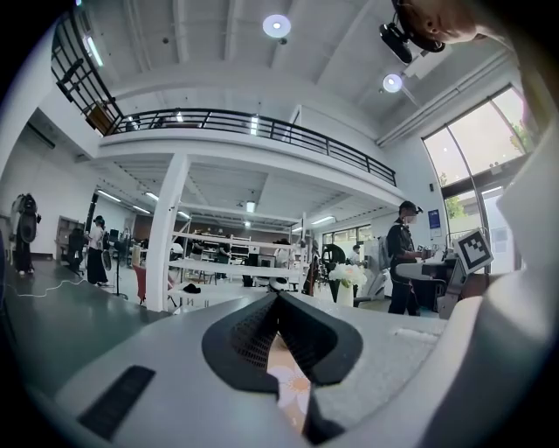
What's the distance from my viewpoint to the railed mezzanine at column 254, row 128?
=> 2.29 meters.
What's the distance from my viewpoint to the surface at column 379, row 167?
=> 3.08 meters.
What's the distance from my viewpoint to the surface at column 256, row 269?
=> 2.09 meters.
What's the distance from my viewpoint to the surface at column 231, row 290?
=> 1.98 meters.
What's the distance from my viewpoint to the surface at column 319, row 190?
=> 3.08 meters.
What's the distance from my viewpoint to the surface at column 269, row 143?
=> 1.93 meters.
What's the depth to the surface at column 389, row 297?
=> 2.73 meters.
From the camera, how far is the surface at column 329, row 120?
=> 3.05 meters.
